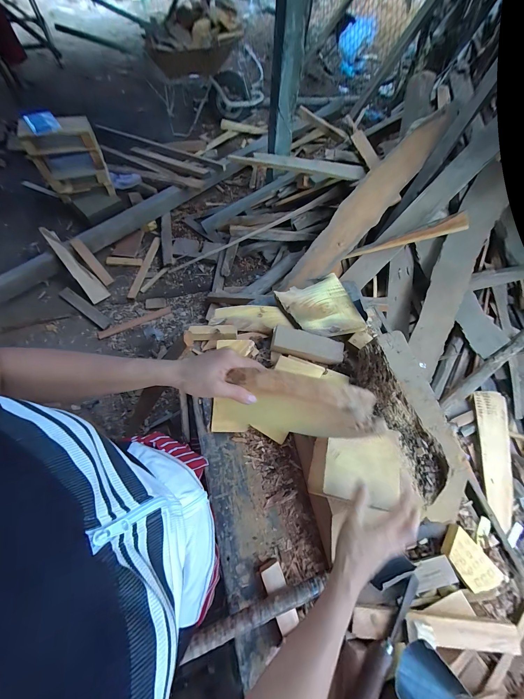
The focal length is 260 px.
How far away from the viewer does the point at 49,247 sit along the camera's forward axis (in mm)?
1458

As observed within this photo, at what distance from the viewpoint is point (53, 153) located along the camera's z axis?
4.566ft

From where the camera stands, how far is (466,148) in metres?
1.18

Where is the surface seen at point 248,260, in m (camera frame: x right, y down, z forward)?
(-0.083, -0.568, 1.675)

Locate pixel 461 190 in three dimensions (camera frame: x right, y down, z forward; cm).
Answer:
(93.5, -74.5, 123.5)

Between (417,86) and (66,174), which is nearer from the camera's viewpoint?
(417,86)

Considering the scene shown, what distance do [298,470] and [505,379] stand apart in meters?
1.38

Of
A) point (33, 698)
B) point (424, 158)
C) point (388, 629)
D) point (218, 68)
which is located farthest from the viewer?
point (218, 68)

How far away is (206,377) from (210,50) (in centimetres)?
244.5

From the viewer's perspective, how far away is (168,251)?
1664 mm

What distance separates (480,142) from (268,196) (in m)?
1.07

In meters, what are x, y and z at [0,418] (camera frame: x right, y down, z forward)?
(-0.173, 0.046, 0.175)

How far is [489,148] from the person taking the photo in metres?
1.15

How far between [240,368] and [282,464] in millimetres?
426

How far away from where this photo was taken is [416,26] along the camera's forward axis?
5.501 feet

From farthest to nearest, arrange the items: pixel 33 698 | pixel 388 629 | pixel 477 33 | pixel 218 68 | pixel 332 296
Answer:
pixel 218 68 → pixel 477 33 → pixel 332 296 → pixel 388 629 → pixel 33 698

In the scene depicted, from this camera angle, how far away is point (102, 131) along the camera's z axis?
1.97m

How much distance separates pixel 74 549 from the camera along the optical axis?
0.15 metres

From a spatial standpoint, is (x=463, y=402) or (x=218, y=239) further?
(x=218, y=239)

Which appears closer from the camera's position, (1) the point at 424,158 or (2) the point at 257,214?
(1) the point at 424,158

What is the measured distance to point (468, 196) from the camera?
1.26m

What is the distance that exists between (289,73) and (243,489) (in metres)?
1.77

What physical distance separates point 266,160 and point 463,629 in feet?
5.28
